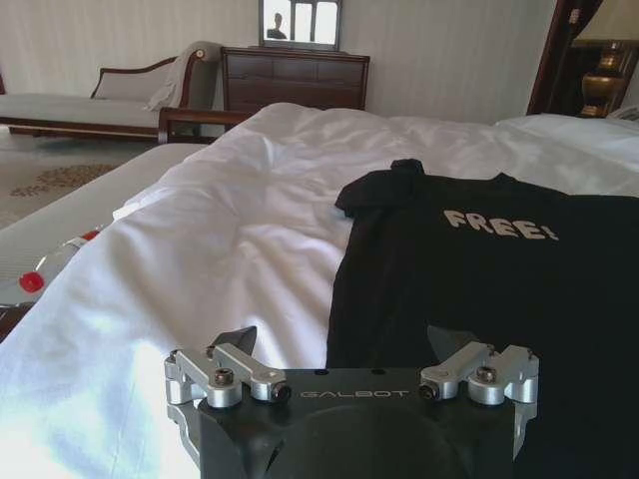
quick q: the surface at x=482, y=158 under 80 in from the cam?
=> Yes
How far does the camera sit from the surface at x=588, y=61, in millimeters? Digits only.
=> 3226
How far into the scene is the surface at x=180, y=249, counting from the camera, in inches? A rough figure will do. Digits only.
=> 16
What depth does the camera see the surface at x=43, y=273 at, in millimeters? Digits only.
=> 628
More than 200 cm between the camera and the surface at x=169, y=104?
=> Yes
